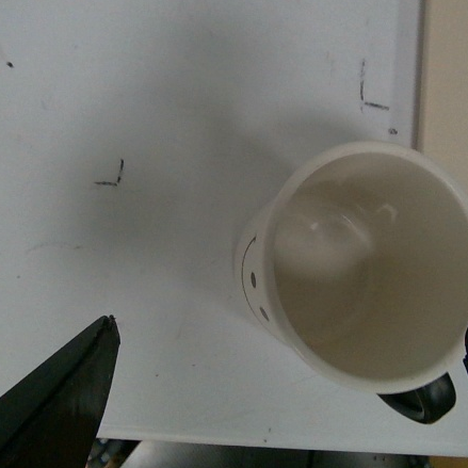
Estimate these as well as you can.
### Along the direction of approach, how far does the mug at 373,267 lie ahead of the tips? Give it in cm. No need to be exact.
In the gripper's forward direction, the gap from the tips to the mug at 373,267 measures 12 cm.

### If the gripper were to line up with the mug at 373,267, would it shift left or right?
Measured against the claw, the mug at 373,267 lies right.

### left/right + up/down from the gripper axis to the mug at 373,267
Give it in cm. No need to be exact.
To center the mug at 373,267 on the tool axis, the gripper moves 7 cm right and 7 cm down.

